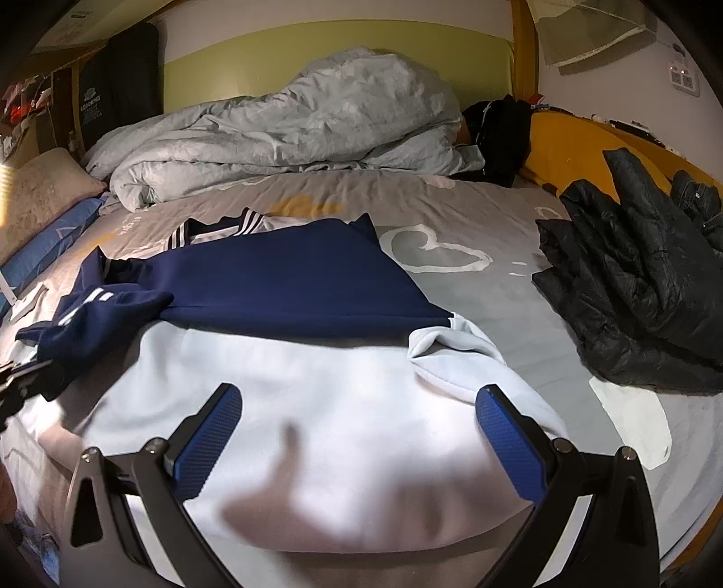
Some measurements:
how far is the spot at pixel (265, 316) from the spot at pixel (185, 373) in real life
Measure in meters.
It comes to 0.077 meters.
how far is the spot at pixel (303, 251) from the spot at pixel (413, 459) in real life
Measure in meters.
It comes to 0.226 meters.
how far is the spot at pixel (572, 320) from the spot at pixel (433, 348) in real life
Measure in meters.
It comes to 0.147 meters.
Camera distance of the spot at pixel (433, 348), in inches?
The spot at pixel (433, 348) sits about 5.6 inches away.
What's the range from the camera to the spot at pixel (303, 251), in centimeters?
Maybe 28.2 centimeters.
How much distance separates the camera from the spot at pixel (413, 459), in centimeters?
It's 12.1 centimeters away.
